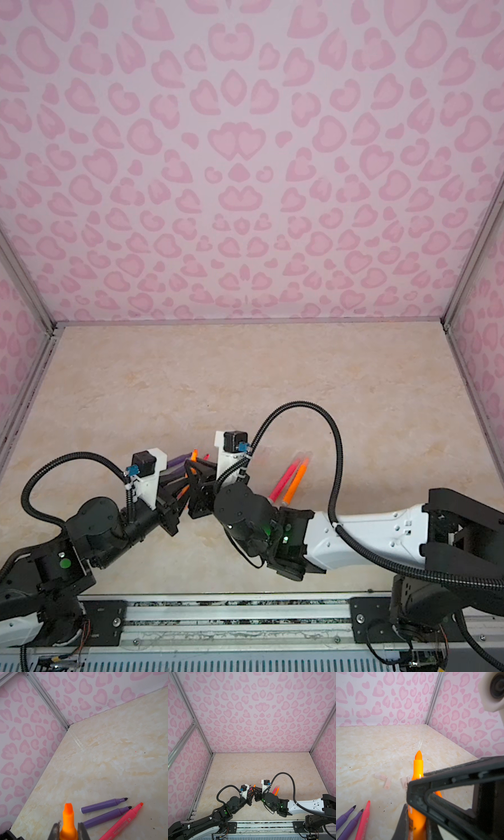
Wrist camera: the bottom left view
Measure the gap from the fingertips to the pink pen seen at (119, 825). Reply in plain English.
18.6 centimetres in a straight line.
